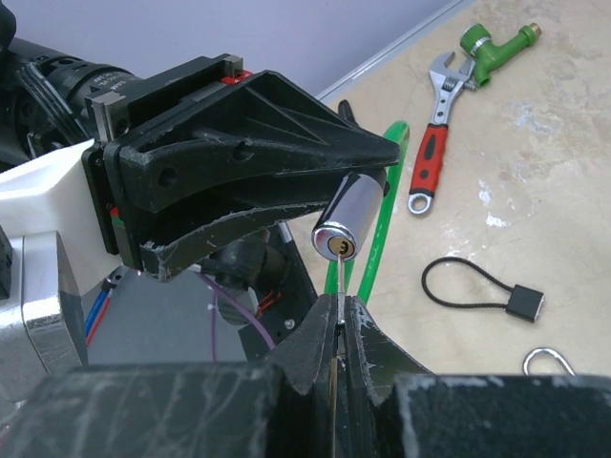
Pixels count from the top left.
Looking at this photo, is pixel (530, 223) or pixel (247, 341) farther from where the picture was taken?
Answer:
Pixel (247, 341)
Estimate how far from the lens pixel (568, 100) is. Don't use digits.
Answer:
Forty-nine centimetres
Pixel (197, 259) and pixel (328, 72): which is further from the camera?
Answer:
Pixel (328, 72)
